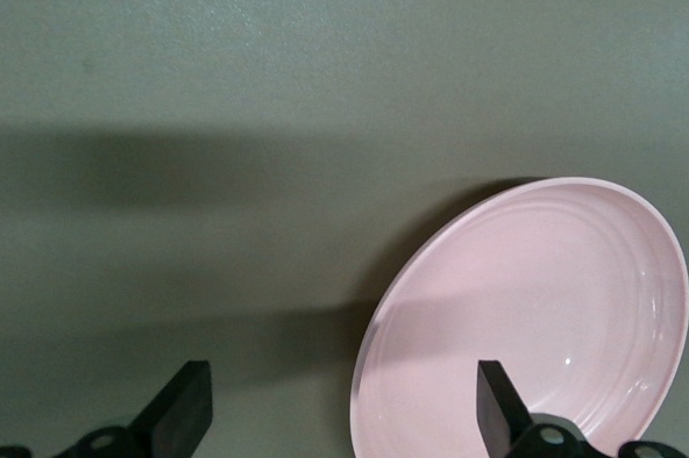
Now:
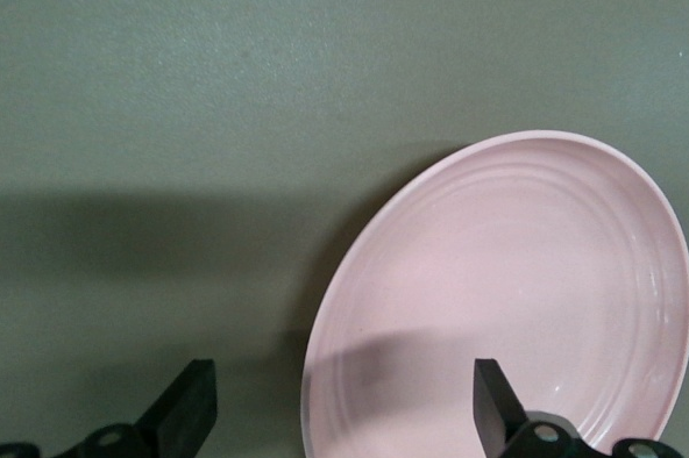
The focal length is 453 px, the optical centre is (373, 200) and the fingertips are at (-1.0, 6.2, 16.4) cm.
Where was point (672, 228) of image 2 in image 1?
[675, 256]
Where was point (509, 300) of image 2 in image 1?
[523, 311]
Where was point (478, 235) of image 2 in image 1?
[501, 258]
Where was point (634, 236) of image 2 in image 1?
[640, 258]
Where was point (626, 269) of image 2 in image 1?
[631, 285]
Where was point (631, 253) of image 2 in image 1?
[636, 272]
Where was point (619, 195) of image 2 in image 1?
[630, 224]
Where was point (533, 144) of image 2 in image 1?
[559, 187]
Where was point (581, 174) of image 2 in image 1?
[598, 206]
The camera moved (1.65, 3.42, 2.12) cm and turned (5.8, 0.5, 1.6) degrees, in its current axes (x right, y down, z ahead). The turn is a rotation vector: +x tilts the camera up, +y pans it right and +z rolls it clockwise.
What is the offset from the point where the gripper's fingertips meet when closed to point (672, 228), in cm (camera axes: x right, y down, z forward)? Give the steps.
Same point in image 1: (675, 256)
Lens distortion: small
Without the rotation = (675, 256) rotated by (-5.8, -0.5, -1.6) degrees = (676, 294)
Shift in y = 294 - 228 = 66 px
Pixels from centre = 294 - 200 = 94 px
Depth = (focal length * move down - pixels from centre * move ahead) / shift = (453 * 3.42 - 94 * 2.12) / 66 = (1549.26 - 199.28) / 66 = 1349.98 / 66 = 20.5 cm
Right of the camera ~ 13.7 cm
Down from the camera ~ 1.3 cm
From the fingertips = (right, down, depth) - fingertips = (13.7, 1.3, 20.5) - (-1.0, 6.2, 16.4) = (14.7, -4.9, 4.1) cm
Would the fingertips close on that exact spot? no
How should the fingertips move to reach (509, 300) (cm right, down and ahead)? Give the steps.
Same point in image 1: (523, 311)
Lens distortion: small
Without the rotation = (523, 311) rotated by (-5.8, -0.5, -1.6) degrees = (527, 356)
Shift in y = 356 - 300 = 56 px
Pixels from centre = 356 - 200 = 156 px
Depth = (focal length * move down - pixels from centre * move ahead) / shift = (453 * 3.42 - 156 * 2.12) / 56 = (1549.26 - 330.72) / 56 = 1218.54 / 56 = 21.8 cm
Right of the camera = (x - centre x) * depth / focal length = (509 - 373) * 21.8 / 453 = 6.5 cm
Down from the camera = (y - centre y) * depth / focal length = (300 - 200) * 21.8 / 453 = 4.8 cm
From the fingertips = (right, down, depth) - fingertips = (6.5, 4.8, 21.8) - (-1.0, 6.2, 16.4) = (7.5, -1.4, 5.4) cm
Would the fingertips close on that exact spot? no
